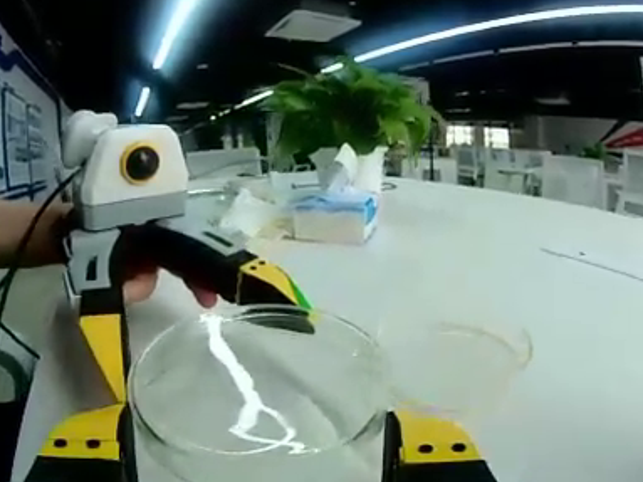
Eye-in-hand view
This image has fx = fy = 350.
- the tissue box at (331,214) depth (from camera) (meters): 0.47
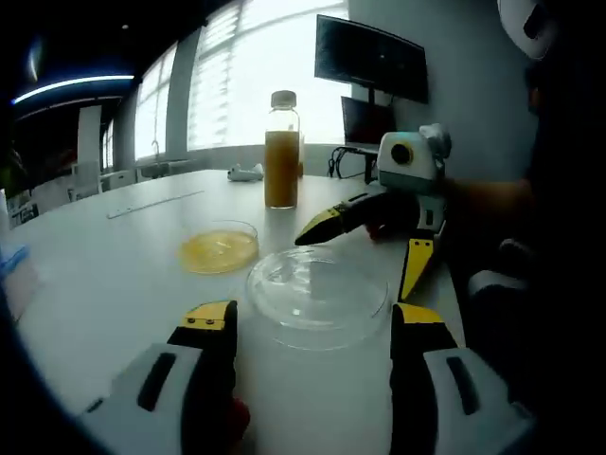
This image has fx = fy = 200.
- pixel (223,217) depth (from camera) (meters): 0.33
